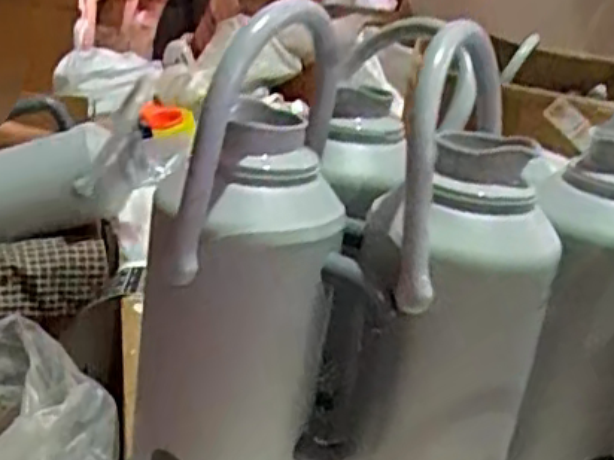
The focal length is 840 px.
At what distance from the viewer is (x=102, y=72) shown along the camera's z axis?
1.918 meters

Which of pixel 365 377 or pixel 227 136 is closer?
pixel 227 136

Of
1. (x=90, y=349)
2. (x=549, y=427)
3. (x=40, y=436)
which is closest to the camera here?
(x=549, y=427)

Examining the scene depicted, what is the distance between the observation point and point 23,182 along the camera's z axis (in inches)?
49.45

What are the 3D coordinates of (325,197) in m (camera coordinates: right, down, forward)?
(0.014, -0.025, 0.638)

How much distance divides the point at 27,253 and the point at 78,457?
1.352ft

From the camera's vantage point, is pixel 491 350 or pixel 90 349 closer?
pixel 491 350

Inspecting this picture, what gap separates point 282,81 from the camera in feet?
8.203

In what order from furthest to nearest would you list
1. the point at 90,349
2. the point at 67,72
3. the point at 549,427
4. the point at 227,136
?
1. the point at 67,72
2. the point at 90,349
3. the point at 549,427
4. the point at 227,136

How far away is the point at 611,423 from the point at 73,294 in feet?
2.621

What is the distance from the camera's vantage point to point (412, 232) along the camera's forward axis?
2.036 ft

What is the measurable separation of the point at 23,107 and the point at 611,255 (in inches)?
34.63

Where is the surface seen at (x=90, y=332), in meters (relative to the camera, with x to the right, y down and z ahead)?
(-0.311, 0.147, 1.178)

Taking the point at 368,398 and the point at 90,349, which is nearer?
the point at 368,398

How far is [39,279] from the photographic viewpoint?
1246 mm

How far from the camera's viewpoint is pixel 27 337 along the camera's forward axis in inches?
45.78

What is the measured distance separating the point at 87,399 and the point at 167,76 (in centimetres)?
106.2

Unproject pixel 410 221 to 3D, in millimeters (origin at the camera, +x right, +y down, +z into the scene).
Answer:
(76, -6, 625)

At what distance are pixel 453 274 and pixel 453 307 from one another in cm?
2.6

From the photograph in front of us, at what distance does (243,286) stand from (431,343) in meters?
0.149

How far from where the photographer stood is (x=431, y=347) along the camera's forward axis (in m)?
0.637

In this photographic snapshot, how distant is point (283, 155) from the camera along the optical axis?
24.77 inches

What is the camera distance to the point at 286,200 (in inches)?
24.59
